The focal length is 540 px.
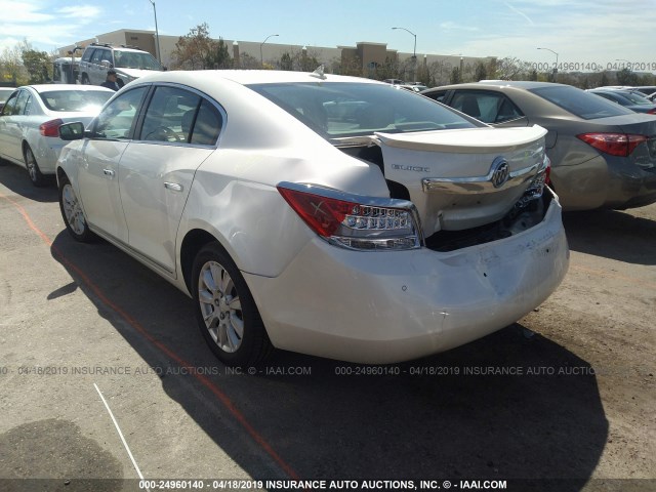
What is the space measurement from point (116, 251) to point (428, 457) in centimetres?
398

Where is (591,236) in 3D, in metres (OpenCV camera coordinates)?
(2.85, -0.11, 5.84)

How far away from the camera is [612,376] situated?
3066 millimetres

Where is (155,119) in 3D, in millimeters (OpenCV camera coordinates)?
(-1228, -900, 3846)

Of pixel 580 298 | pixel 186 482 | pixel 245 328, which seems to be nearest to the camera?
pixel 186 482

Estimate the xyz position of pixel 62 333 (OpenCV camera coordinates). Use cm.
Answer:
(-181, 59, 367)

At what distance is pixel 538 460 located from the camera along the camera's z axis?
94.7 inches

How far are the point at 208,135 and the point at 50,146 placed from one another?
18.7ft

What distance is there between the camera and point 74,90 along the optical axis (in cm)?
905

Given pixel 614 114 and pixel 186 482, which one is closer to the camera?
pixel 186 482

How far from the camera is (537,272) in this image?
2801mm

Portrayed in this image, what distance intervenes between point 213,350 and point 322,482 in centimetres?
121

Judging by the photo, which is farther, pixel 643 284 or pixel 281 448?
pixel 643 284

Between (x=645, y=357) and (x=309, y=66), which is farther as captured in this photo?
(x=309, y=66)

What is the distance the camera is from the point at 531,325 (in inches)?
145

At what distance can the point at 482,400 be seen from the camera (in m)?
2.86

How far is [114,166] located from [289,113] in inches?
70.1

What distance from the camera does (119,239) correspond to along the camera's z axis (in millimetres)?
4289

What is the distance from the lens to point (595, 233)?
595cm

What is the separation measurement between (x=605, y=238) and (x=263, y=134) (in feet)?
14.4

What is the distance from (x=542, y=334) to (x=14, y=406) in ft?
10.4

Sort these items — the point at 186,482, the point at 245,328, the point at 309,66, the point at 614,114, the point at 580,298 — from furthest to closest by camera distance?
the point at 309,66, the point at 614,114, the point at 580,298, the point at 245,328, the point at 186,482

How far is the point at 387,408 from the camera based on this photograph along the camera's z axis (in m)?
2.81
